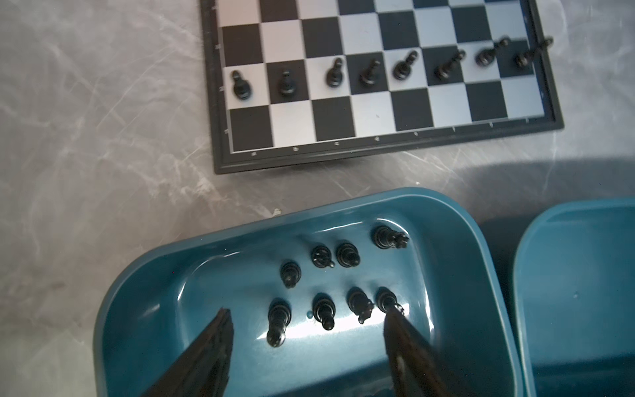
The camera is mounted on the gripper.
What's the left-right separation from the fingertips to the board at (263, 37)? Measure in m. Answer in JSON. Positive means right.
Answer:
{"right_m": -0.038}
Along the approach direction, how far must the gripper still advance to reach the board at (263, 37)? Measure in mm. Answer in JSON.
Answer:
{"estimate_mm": 173}
